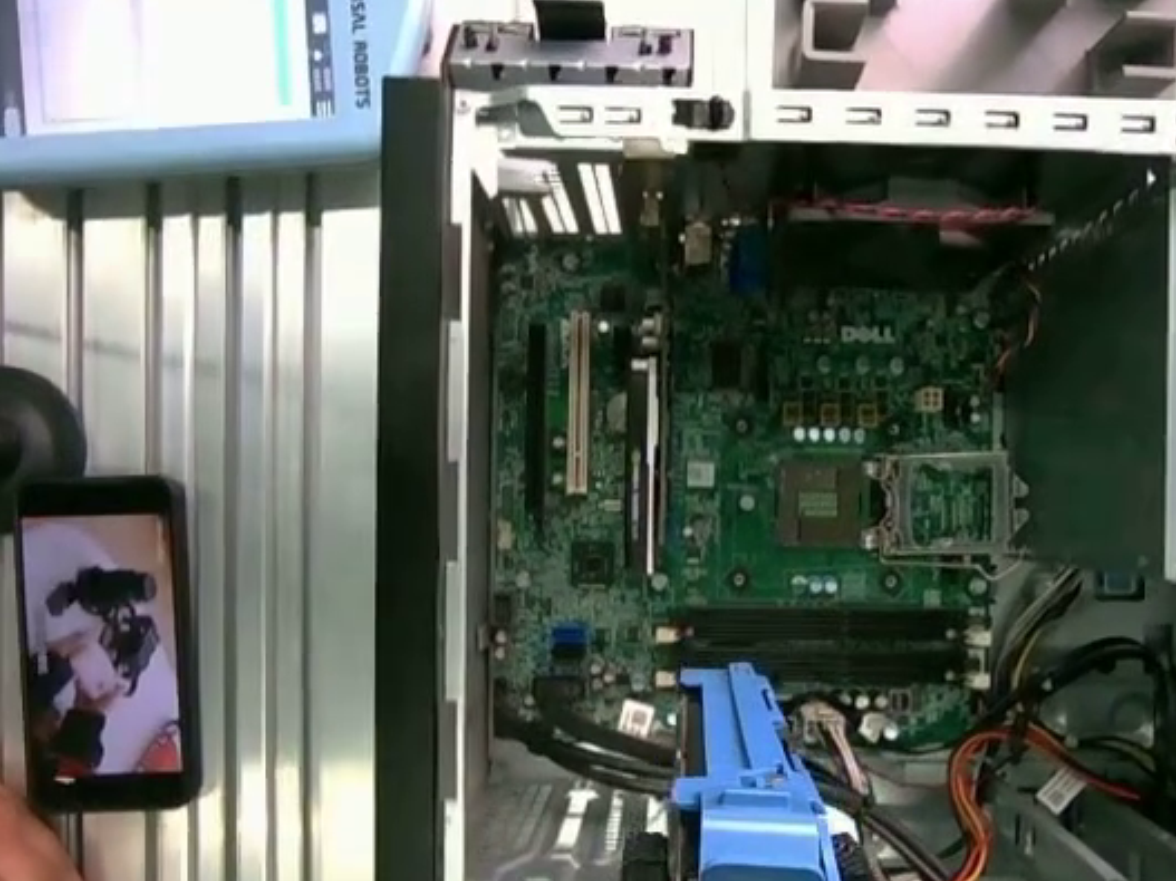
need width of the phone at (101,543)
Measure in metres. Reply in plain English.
I'd say 0.084 meters.

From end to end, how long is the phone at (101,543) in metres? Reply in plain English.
Around 0.165 meters, longest side.

